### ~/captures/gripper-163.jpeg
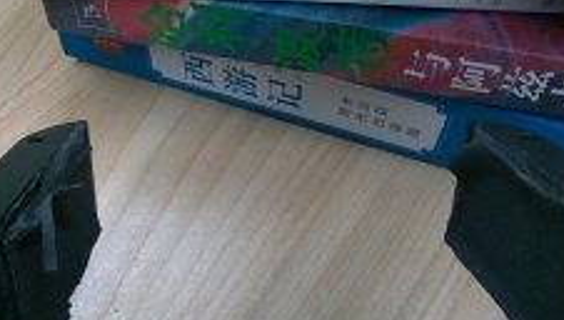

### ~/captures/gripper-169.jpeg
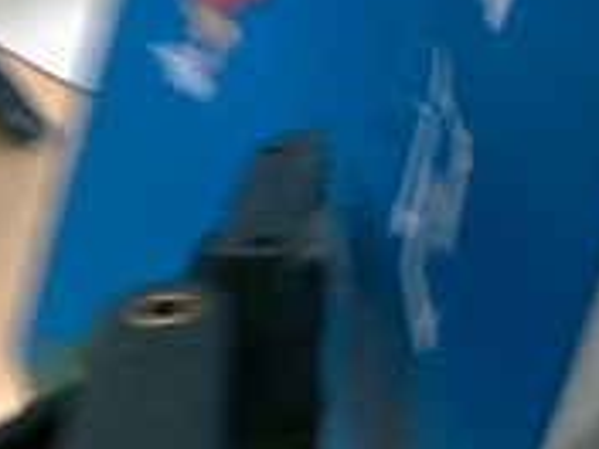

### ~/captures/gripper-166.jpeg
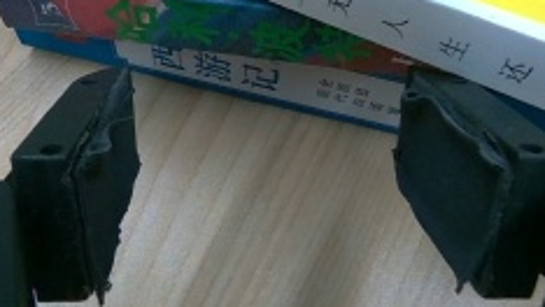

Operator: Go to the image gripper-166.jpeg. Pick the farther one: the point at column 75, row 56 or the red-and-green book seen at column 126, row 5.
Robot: the point at column 75, row 56
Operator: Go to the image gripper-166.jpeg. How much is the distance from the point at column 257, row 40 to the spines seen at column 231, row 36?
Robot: around 0.2 inches
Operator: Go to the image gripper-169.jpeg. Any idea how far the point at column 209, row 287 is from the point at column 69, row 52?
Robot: around 12.8 inches
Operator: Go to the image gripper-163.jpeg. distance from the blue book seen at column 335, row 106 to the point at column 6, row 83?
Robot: around 4.4 inches
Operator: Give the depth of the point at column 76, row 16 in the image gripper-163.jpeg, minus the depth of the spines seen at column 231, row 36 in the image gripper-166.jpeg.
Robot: 1.0 inches
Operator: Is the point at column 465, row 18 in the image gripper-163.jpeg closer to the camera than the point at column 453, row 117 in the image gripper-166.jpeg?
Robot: no
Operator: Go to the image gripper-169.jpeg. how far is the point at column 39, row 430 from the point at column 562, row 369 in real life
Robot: around 1.9 inches
